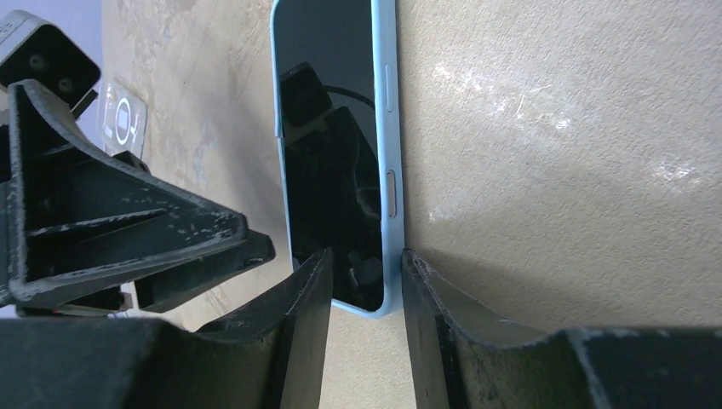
[INFO] fingertips → the phone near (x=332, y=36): 10 centimeters
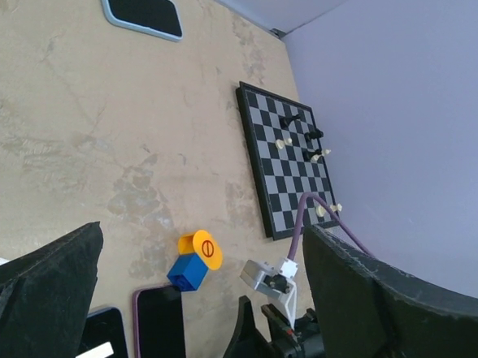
[INFO] fingertips → the blue block: 32 centimeters
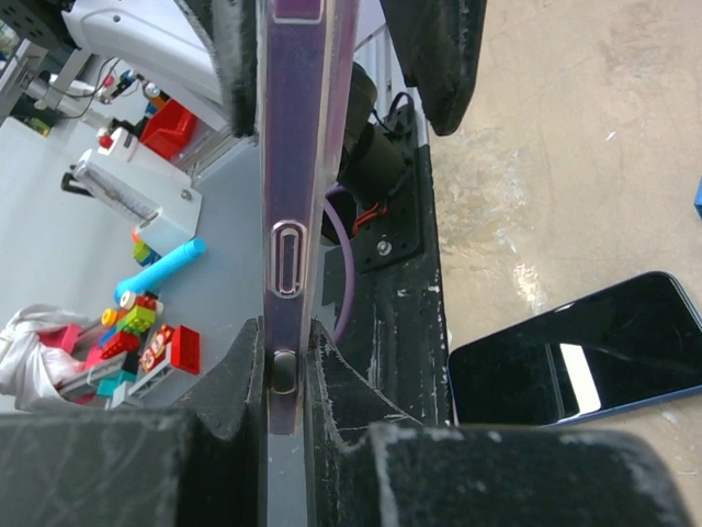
[INFO] fingertips → the phone: 22 centimeters
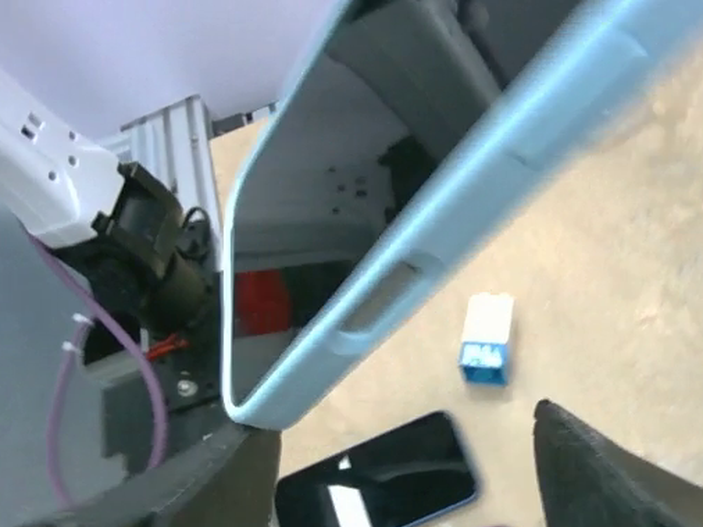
[INFO] fingertips → the phone case near (x=620, y=38): 11 centimeters
